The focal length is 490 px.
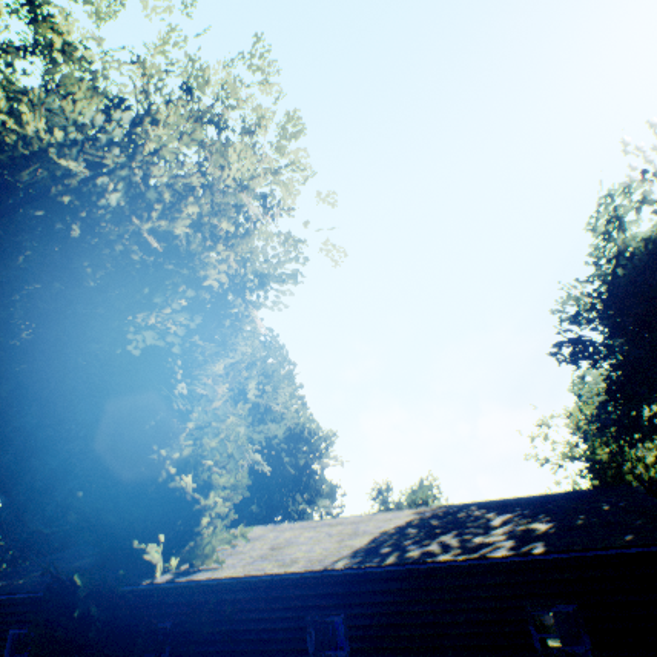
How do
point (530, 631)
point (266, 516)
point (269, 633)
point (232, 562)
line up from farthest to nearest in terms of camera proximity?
1. point (266, 516)
2. point (232, 562)
3. point (269, 633)
4. point (530, 631)

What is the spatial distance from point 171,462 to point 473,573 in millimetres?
8523

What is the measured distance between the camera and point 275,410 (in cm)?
2911

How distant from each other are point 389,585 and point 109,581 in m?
7.22

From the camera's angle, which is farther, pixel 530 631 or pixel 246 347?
pixel 246 347

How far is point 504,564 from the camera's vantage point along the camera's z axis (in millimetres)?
11525

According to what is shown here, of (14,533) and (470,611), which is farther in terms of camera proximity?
(14,533)

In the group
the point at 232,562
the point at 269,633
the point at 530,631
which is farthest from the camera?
the point at 232,562

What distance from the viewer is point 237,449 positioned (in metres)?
16.5

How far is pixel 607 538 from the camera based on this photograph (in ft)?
34.9

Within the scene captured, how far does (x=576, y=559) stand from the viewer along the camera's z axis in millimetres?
11216

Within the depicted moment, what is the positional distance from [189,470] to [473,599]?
9.03 m

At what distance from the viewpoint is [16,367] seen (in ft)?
41.6

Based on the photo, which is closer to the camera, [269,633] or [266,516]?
[269,633]

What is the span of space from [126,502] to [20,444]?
3840 millimetres

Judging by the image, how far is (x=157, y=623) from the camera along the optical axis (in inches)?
477

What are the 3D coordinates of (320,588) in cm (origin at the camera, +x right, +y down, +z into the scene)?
(-30, 658, 1233)

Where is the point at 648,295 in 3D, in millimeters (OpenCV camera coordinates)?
(16145, -1643, 27564)

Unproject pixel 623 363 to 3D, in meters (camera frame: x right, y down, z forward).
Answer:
(19.35, 2.38, 35.51)

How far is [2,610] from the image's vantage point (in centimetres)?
1463

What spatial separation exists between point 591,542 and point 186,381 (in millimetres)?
11100

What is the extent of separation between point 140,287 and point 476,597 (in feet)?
34.0

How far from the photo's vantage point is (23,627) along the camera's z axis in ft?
46.4
